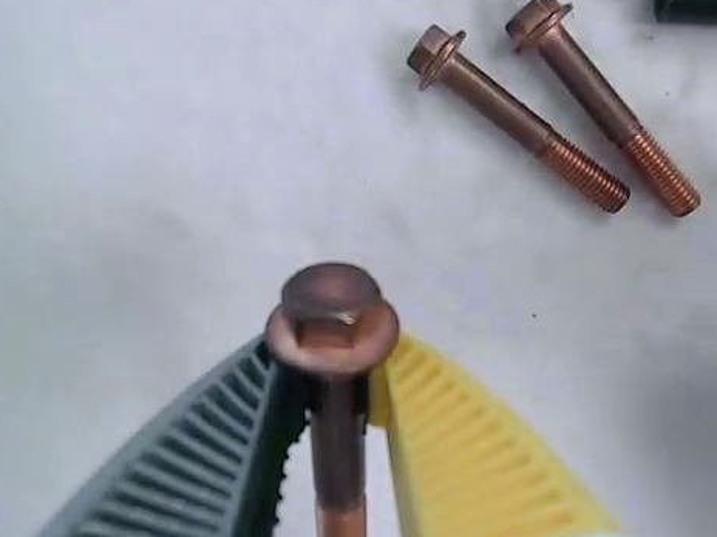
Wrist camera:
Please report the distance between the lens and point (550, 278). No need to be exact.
about 0.21 m
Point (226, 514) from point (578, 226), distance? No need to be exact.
about 0.15 m
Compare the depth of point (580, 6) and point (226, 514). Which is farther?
point (580, 6)
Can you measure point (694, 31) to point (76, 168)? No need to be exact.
about 0.19 m
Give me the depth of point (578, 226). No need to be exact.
about 0.21 m
